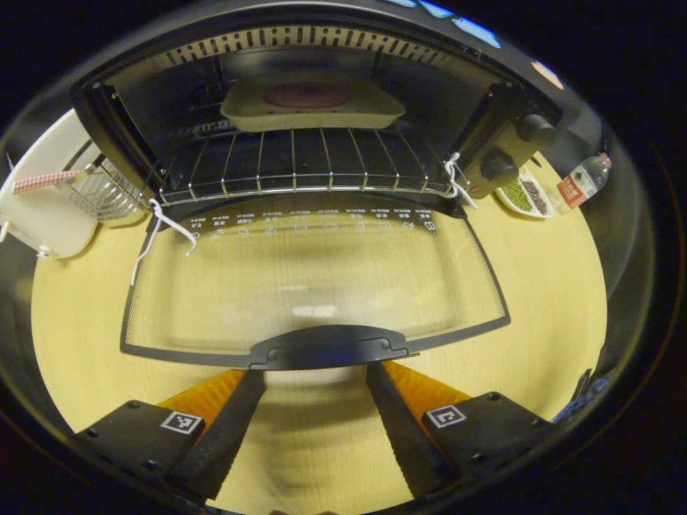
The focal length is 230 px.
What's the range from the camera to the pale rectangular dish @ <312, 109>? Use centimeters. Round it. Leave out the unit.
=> 16
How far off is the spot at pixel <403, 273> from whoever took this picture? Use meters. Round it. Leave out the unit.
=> 0.18
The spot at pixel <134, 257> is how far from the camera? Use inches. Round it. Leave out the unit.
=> 6
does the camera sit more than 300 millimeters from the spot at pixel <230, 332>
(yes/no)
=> no
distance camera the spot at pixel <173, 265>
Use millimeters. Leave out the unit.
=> 157
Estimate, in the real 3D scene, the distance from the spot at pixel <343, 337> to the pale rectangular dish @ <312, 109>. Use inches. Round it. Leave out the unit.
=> 8
